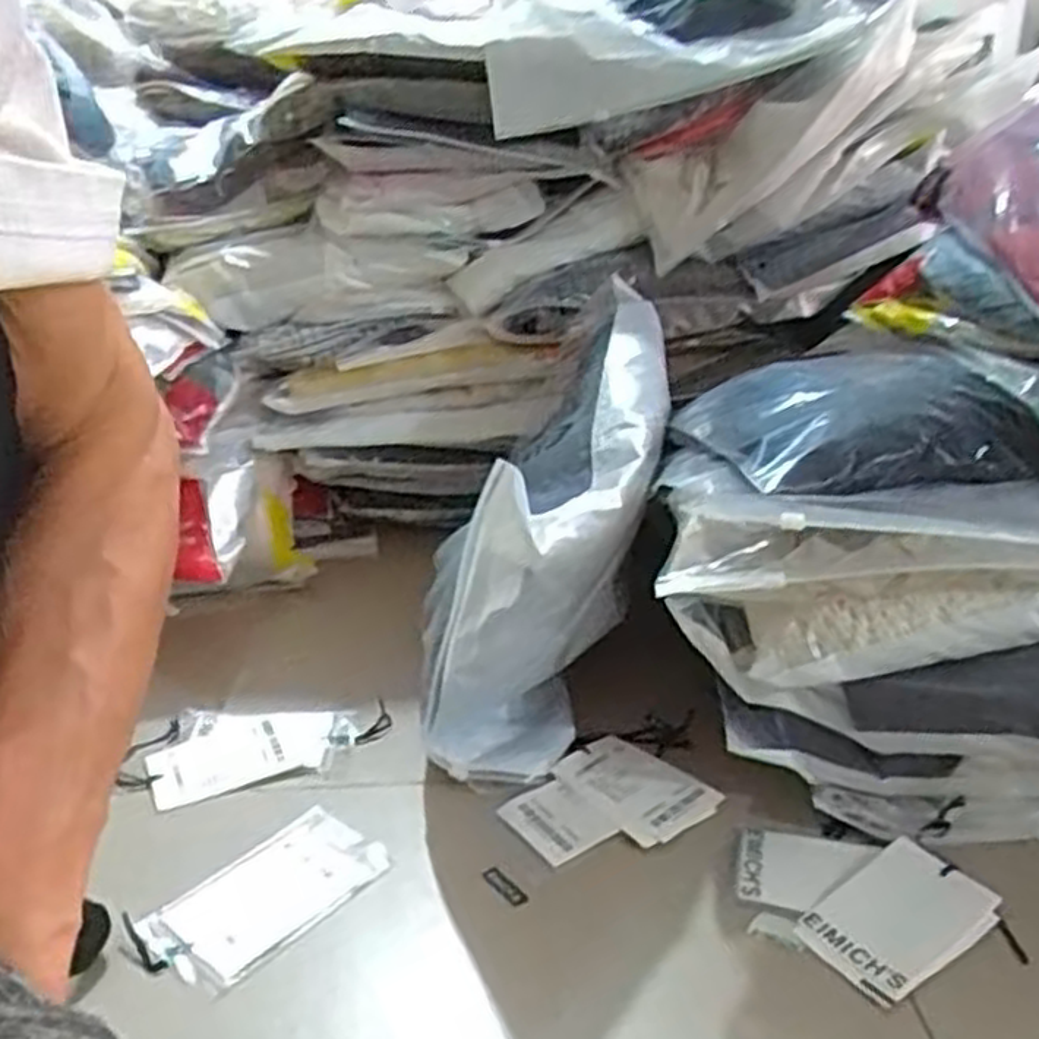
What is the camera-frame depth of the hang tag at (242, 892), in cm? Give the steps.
Edges: (147, 971), (370, 840)
Actual span across the view ~ 14.9 cm
Span in the image = sqrt((370 - 147)**2 + (971 - 840)**2) = 259 px
Focal length ~ 990 px
Distance = focal length * actual span / span in the image = 990 * 14.9 / 259 = 57.0 cm
